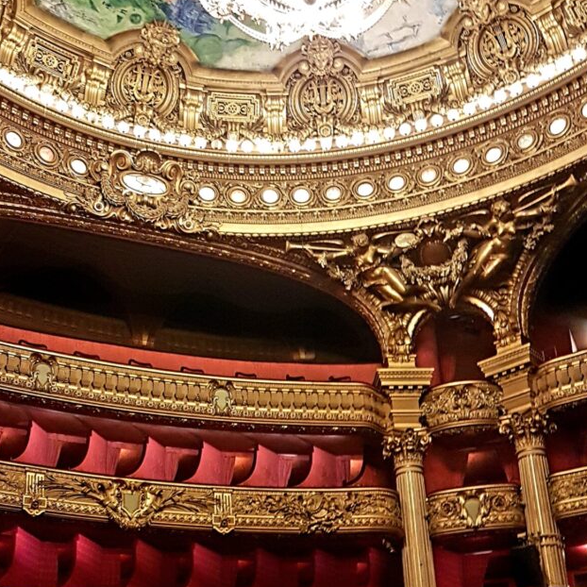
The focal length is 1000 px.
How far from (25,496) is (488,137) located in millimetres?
8825

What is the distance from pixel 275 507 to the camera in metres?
14.8

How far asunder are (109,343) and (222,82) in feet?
16.1

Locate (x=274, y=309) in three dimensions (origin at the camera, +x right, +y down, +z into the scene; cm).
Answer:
(-36, 28, 1842)

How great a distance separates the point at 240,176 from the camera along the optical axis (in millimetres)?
16580

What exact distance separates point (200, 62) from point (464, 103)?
4.44 meters

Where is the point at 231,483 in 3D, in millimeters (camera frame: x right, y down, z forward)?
(-983, 3006, 15885)

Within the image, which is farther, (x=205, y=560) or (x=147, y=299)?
(x=147, y=299)

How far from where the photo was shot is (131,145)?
15894 mm

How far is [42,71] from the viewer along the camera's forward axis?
1547cm

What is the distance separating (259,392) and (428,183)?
14.2 ft

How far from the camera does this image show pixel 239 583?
598 inches

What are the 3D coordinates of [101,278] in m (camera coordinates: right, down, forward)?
(-3.36, -0.26, 17.29)

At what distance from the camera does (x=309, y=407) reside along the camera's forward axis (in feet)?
51.8

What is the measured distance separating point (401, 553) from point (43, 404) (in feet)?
19.0

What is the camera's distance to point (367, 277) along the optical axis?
16.4 meters

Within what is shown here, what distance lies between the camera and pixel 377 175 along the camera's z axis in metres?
16.5

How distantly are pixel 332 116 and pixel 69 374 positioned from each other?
613 centimetres

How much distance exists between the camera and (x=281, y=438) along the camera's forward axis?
16.2 meters
